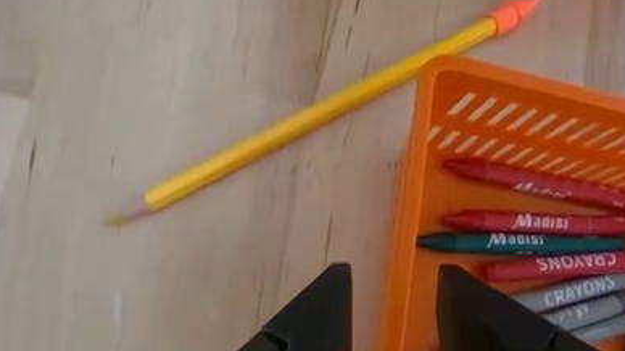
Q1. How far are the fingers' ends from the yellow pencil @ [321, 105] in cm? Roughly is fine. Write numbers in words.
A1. ten centimetres

